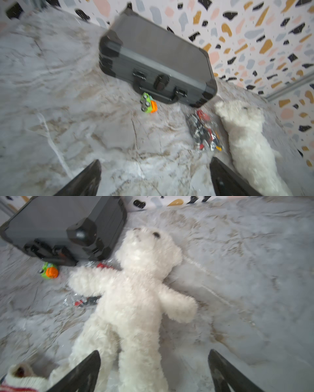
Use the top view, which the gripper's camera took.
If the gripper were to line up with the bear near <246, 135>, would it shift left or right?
Right.
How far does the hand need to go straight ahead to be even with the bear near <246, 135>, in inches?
6.7 in.
